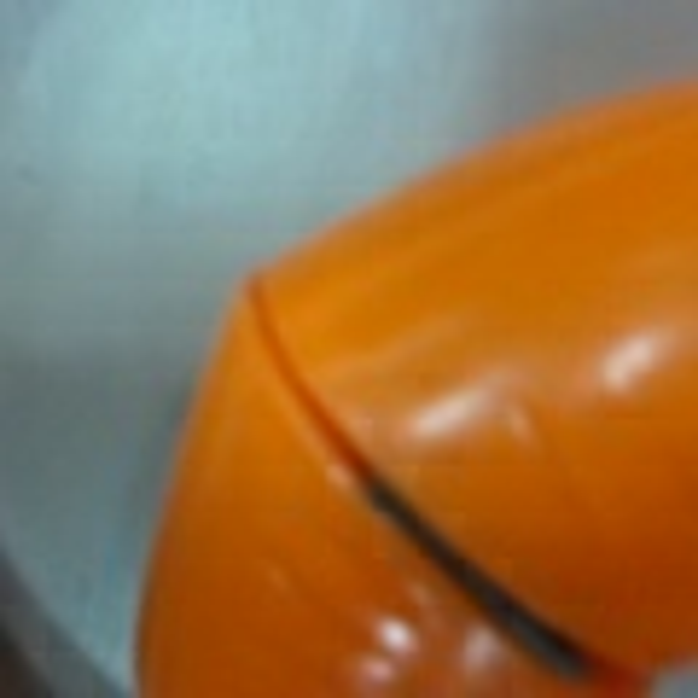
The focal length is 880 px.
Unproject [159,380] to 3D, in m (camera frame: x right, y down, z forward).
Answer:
(-0.021, 0.000, 0.084)

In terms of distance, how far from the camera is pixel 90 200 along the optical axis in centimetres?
7.9

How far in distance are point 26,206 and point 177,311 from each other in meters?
0.02

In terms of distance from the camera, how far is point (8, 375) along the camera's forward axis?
0.271 ft

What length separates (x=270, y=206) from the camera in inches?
3.19

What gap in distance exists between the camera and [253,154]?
3.16 inches

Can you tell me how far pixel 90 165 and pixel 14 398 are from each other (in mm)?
23

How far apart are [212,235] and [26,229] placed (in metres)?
0.02

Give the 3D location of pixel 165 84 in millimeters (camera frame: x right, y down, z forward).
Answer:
(-19, -26, 79)

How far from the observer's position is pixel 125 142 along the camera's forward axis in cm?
8.0

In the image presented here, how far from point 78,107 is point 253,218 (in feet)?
0.06

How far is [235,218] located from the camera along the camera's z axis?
0.08m

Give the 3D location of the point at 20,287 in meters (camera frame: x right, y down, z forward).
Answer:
(-0.032, -0.008, 0.080)

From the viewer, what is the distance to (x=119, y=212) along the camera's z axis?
8.0 cm

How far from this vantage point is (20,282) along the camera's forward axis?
0.262ft

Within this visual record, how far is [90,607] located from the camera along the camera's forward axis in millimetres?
88
